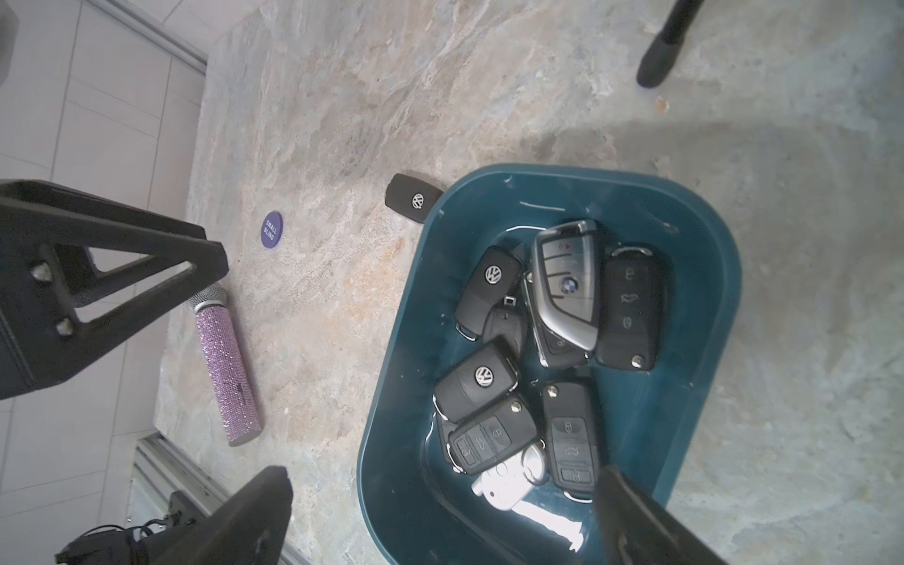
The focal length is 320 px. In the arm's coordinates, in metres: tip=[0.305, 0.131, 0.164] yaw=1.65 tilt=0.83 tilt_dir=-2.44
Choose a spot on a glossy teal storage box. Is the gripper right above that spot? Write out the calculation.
Glossy teal storage box: at (428, 520)
Going straight down, the gripper lands at: (551, 416)
Error right in the picture ≈ -0.092 m
Error up in the picture ≈ -0.078 m
Picture right, in the arm's axes = (cos(yaw), sin(yaw)) = (cos(1.65), sin(1.65)) = (-0.079, 0.997)
Picture up, in the arm's axes = (-sin(yaw), cos(yaw)) = (-0.997, -0.079)
Move = error right · picture right + error up · picture up = -0.092 · (-0.079, 0.997) + (-0.078) · (-0.997, -0.079) = (0.085, -0.086) m
Target = tip + move = (0.305, 0.131) + (0.085, -0.086) = (0.390, 0.045) m
Distance to move = √(0.085² + (-0.086)²) = 0.121 m
Lined up (within 0.02 m)? 0.121 ≥ 0.02, so no
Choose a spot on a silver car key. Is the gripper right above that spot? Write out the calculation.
Silver car key: at (566, 263)
Going straight down, the gripper lands at: (551, 416)
Error right in the picture ≈ 0.018 m
Error up in the picture ≈ 0.090 m
Picture right, in the arm's axes = (cos(yaw), sin(yaw)) = (cos(1.65), sin(1.65)) = (-0.079, 0.997)
Picture up, in the arm's axes = (-sin(yaw), cos(yaw)) = (-0.997, -0.079)
Move = error right · picture right + error up · picture up = 0.018 · (-0.079, 0.997) + 0.090 · (-0.997, -0.079) = (-0.091, 0.011) m
Target = tip + move = (0.305, 0.131) + (-0.091, 0.011) = (0.214, 0.142) m
Distance to move = √((-0.091)² + 0.011²) = 0.092 m
Lined up (within 0.02 m)? 0.092 ≥ 0.02, so no
